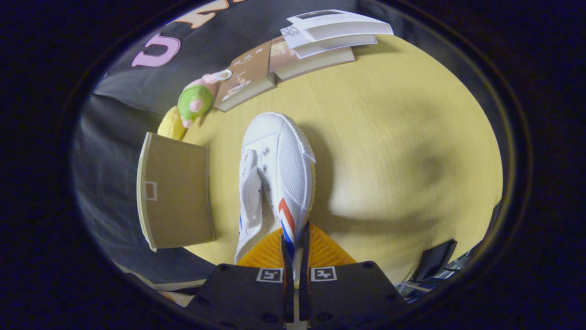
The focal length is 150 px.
In the real scene, the spot at pixel (381,220) and the spot at pixel (291,221) are separated by 4.9 in, point to point.
In the real scene, the spot at pixel (313,233) and the spot at pixel (233,238) are separated by 9.4 in, point to point.
In the real scene, the spot at pixel (218,162) and the spot at pixel (388,137) are separated by 13.5 in, point to point.
The spot at pixel (233,238) lies at roughly 10.8 in from the camera.
The spot at pixel (381,220) appears at a camera distance of 6.4 in.
From where the picture was taken, the spot at pixel (342,189) is about 7.5 in away.
From the camera's viewpoint, the farther of the spot at pixel (388,137) and the spot at pixel (291,221) is the spot at pixel (388,137).
The spot at pixel (313,233) sits 4.8 in from the camera.
